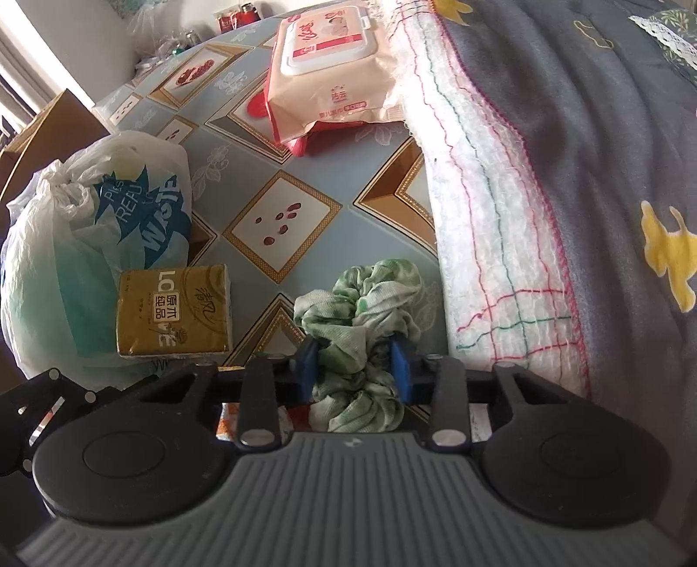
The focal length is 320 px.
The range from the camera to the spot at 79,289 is 16 centimeters.
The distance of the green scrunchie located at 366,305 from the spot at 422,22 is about 20 centimeters.
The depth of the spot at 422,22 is 19 centimeters.
